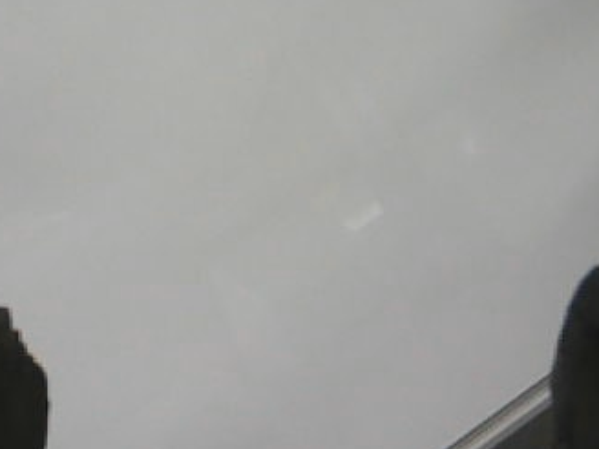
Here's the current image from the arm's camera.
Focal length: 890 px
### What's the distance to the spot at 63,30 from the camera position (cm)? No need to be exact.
The depth is 30 centimeters.

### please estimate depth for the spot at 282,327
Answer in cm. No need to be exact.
It's about 38 centimeters away.

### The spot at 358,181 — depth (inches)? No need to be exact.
It's 14 inches away.

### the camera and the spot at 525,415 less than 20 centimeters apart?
Nope.

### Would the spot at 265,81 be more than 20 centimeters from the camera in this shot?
Yep.

